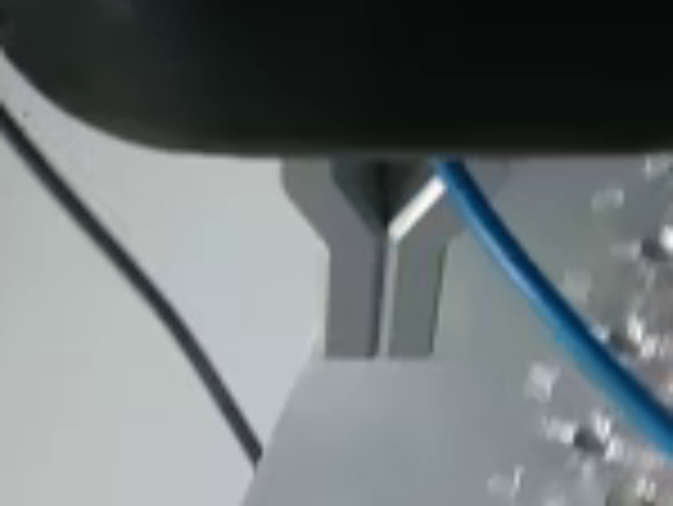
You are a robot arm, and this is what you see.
Question: When you look at this photo, can you tell me which of the two, pixel (133, 485) or pixel (472, 359), is positioned farther away from the camera that took it?
1) pixel (472, 359) 2) pixel (133, 485)
Answer: 2)

Question: When you look at this photo, can you tell me which of the two, pixel (359, 485) or pixel (79, 332), is positioned farther away from the camera that took it?
1) pixel (79, 332) 2) pixel (359, 485)
Answer: 1)

Question: When you look at this photo, can you tell me which of the two, pixel (395, 381) or pixel (250, 268), is positioned farther away from the camera that took it?
1) pixel (250, 268) 2) pixel (395, 381)
Answer: 1)

Question: how far pixel (250, 268) from pixel (79, 332)
1) 174 mm 2) 108 mm
Answer: 1)

